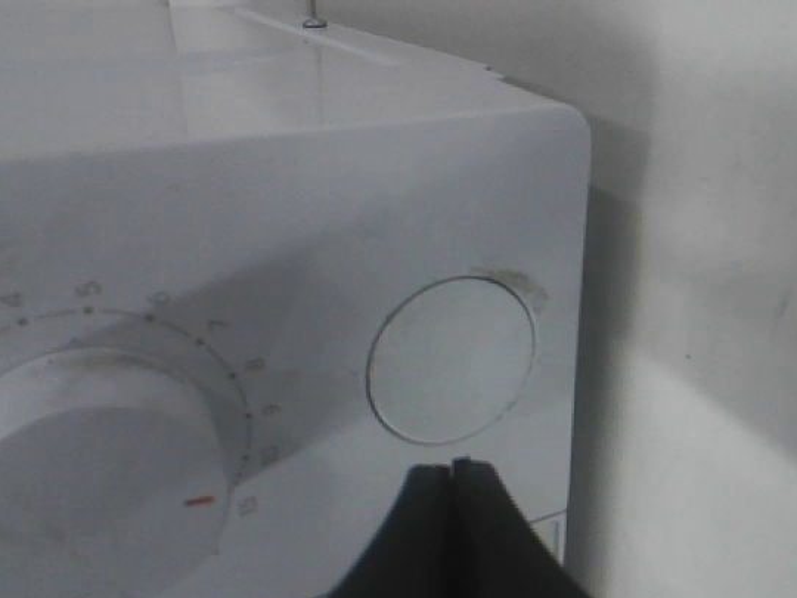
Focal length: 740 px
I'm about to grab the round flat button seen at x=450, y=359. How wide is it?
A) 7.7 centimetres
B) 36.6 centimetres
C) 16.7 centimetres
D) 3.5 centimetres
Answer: D
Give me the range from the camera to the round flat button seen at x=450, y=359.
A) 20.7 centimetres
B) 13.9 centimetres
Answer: B
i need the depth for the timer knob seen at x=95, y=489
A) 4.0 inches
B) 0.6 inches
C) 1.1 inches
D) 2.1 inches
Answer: A
